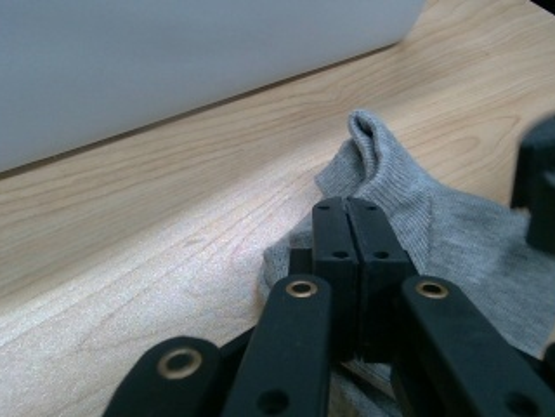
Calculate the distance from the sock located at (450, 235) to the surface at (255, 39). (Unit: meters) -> Approximately 0.109 meters.
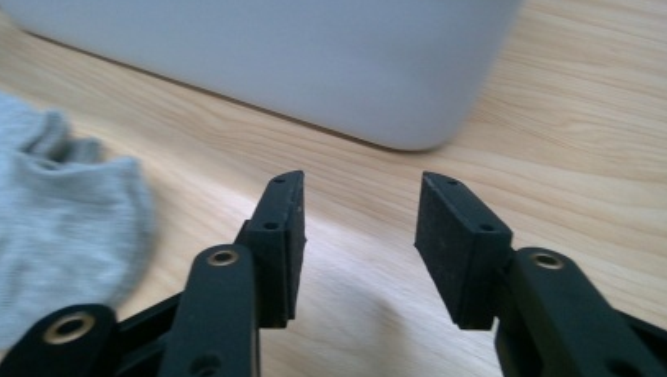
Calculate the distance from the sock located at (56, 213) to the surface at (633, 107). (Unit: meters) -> Approximately 0.286 meters.
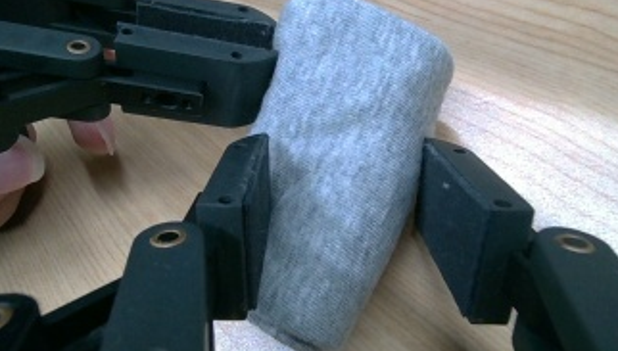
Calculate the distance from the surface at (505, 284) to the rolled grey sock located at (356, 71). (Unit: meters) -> Approximately 0.049 meters.
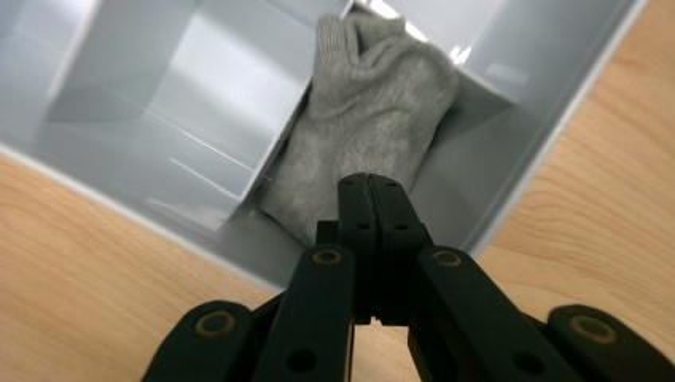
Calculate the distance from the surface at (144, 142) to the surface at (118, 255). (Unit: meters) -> Approximately 0.058 meters.
